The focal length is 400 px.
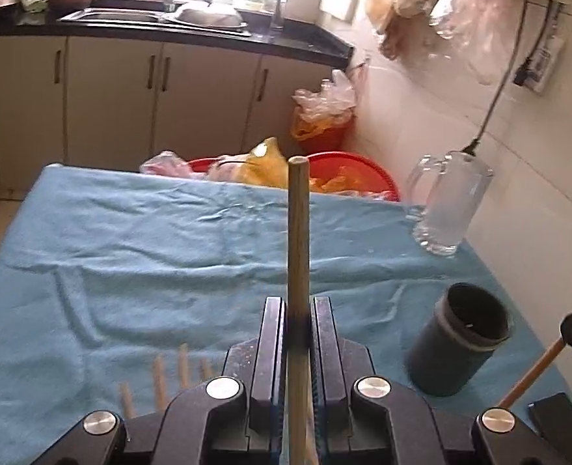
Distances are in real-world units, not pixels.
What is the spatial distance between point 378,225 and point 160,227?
13.25 inches

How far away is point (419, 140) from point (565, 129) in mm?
467

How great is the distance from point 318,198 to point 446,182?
206mm

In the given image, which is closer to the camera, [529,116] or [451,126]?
[529,116]

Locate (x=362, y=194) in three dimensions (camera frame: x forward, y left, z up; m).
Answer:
(1.002, -0.193, 0.096)

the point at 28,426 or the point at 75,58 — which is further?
the point at 75,58

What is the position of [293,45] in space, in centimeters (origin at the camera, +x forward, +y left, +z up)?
(138.5, -2.6, 69.5)

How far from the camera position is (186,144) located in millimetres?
1510

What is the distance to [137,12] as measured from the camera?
4.743 feet

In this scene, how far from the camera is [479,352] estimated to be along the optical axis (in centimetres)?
32.9

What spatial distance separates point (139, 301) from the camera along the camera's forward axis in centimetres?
39.3

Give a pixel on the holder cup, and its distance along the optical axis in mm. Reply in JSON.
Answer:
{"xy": [458, 338], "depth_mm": 332}

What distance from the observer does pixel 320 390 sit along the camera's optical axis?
0.08m

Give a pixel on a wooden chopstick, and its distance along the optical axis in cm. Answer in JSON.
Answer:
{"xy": [299, 241], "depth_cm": 11.0}

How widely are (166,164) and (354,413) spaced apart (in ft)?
3.04

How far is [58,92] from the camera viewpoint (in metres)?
1.26

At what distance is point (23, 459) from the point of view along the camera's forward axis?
222 millimetres

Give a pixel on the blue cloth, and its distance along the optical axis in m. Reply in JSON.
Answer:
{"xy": [146, 267], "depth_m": 0.433}

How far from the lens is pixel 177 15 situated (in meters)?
1.38

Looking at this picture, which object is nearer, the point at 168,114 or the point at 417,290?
the point at 417,290
